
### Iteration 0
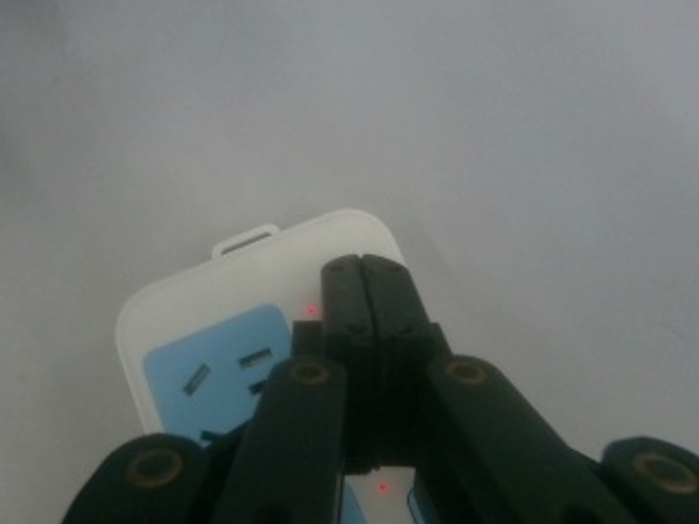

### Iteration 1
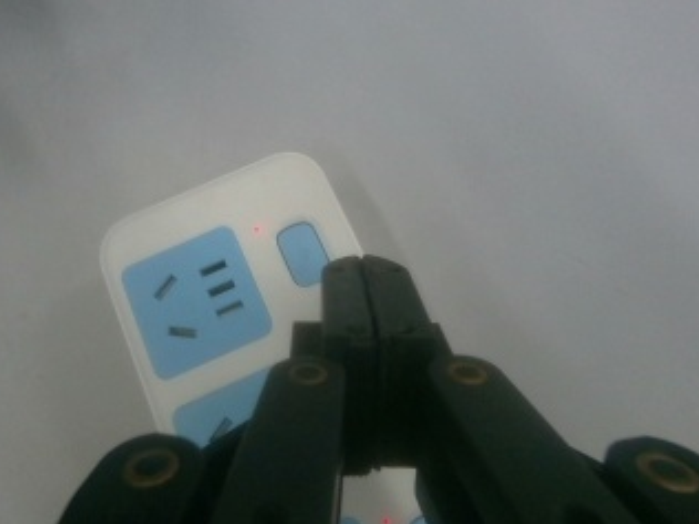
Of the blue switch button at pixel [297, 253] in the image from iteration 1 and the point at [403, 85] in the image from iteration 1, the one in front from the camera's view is the blue switch button at pixel [297, 253] in the image from iteration 1.
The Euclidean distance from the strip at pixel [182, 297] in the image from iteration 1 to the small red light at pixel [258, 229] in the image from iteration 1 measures 29 millimeters.
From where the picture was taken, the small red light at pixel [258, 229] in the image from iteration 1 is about 137 millimeters away.
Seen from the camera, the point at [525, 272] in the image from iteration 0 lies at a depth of 146 millimeters.
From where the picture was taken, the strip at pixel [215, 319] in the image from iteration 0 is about 111 millimeters away.
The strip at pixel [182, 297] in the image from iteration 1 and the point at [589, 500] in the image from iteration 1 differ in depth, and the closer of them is the point at [589, 500] in the image from iteration 1.
